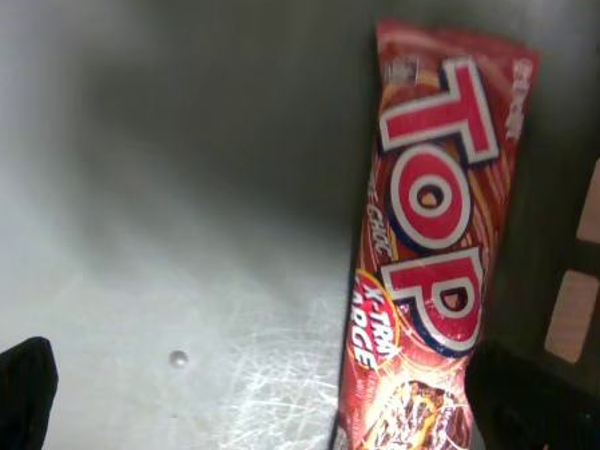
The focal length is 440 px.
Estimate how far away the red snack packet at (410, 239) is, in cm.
14.1
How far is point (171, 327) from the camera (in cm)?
16.3
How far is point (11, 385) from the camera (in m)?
0.08
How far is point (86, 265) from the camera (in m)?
0.16
